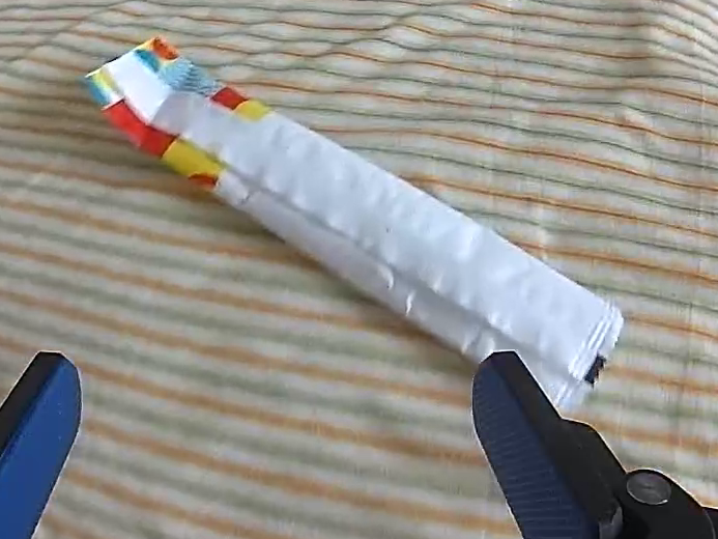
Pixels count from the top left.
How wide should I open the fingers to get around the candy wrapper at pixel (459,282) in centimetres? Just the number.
3.6

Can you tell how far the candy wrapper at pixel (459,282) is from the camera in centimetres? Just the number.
18.0

